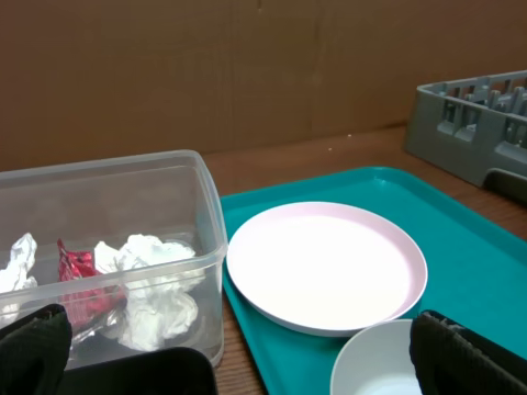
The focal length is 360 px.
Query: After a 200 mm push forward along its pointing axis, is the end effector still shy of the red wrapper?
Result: nope
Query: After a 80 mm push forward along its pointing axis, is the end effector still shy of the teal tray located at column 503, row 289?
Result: yep
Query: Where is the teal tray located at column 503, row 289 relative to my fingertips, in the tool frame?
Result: 240 mm to the right, 145 mm down and 184 mm forward
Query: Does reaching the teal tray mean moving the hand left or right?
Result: right
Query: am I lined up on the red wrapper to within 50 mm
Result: nope
